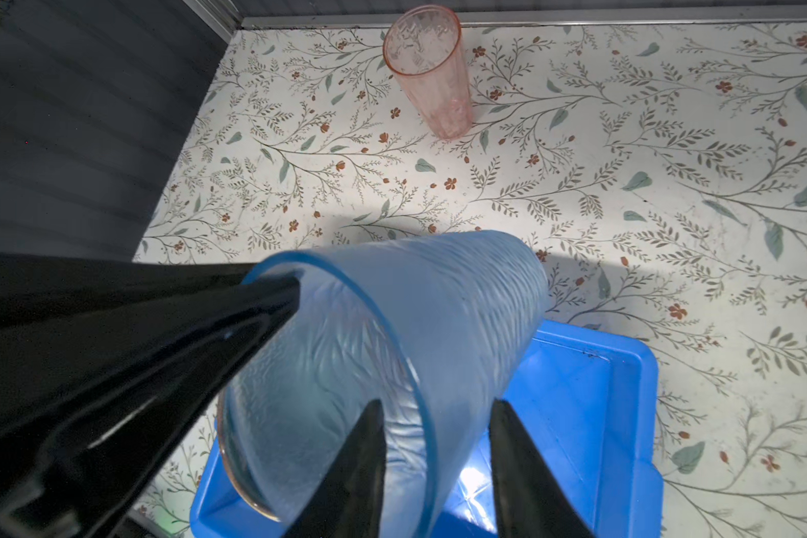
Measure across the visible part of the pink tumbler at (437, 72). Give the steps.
Real size ≈ 7.3 cm
Opposite edges: (397, 78), (466, 68)
Apparent size = √((466 − 397)² + (78 − 68)²) = 70 px
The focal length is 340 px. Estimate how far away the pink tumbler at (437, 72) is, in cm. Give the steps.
Distance = focal length × real size / apparent size = 340 × 7.3 / 70 = 35.5 cm
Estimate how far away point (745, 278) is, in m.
0.33
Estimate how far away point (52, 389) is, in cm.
6.0
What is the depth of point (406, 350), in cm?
7.8
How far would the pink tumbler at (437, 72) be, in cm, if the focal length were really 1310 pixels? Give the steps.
Distance = focal length × real size / apparent size = 1310 × 7.3 / 70 = 136.6 cm
